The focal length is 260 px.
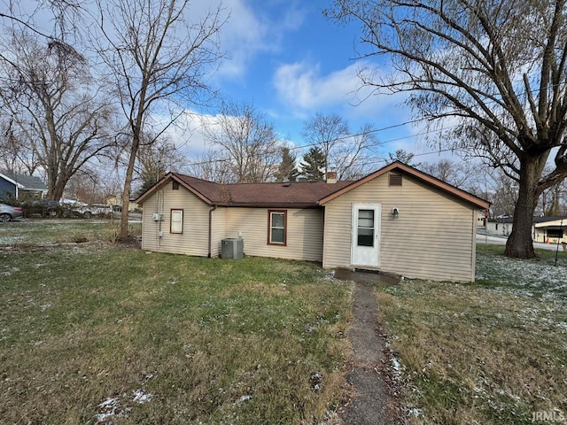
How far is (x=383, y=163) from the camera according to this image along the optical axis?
93.1 feet

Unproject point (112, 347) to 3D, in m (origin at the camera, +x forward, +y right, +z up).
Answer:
(3.49, -2.29, -1.80)

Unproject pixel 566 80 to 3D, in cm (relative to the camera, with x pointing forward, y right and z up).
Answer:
(852, 922, 432)

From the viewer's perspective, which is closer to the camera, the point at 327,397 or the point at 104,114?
the point at 327,397

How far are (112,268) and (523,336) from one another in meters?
9.46

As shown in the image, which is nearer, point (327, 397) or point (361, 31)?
point (327, 397)

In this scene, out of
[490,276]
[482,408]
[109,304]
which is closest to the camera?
[482,408]

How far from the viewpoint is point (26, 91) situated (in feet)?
16.1

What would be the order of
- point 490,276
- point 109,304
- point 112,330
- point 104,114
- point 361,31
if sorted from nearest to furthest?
point 112,330, point 109,304, point 490,276, point 361,31, point 104,114

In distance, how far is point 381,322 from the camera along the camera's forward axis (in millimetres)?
4535

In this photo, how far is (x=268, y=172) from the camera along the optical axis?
1142 inches

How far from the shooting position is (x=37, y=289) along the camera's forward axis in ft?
18.8

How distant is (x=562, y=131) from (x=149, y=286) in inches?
553

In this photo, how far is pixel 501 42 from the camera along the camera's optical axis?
7875 millimetres

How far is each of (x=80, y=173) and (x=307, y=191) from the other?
28.7m

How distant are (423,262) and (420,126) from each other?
6473mm

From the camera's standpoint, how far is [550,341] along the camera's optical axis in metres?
3.82

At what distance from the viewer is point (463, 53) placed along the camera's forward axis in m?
9.29

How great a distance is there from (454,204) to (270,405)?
7255 mm

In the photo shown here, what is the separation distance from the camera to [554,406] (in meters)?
2.55

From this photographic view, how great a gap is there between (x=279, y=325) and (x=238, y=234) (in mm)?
7037

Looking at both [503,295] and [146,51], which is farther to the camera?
[146,51]

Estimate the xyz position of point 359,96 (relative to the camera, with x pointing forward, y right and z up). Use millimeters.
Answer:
(10422, 3018, 4606)
